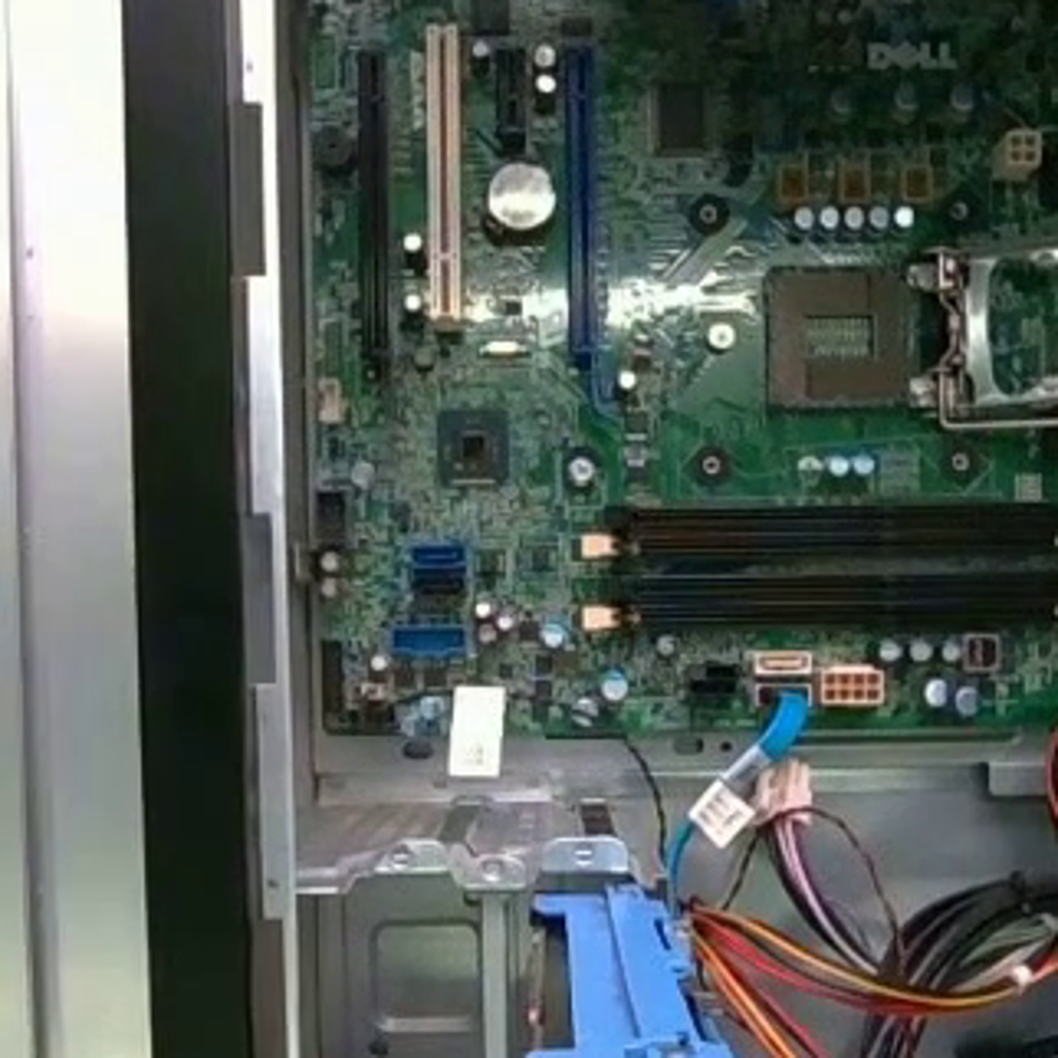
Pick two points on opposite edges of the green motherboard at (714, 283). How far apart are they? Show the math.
True span ≈ 21.3 cm
Opposite edges: (714, 4), (714, 724)
Apparent span = 724 - 4 = 720 px
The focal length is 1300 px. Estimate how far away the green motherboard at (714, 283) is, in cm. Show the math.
Depth = focal length * true span / apparent span = 1300 * 21.3 / 720 = 38.5 cm
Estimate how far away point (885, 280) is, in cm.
38.3
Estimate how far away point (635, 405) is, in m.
0.387
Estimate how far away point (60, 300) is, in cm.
40.5
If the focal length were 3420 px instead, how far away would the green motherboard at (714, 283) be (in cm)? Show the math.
Depth = focal length * true span / apparent span = 3420 * 21.3 / 720 = 101.2 cm
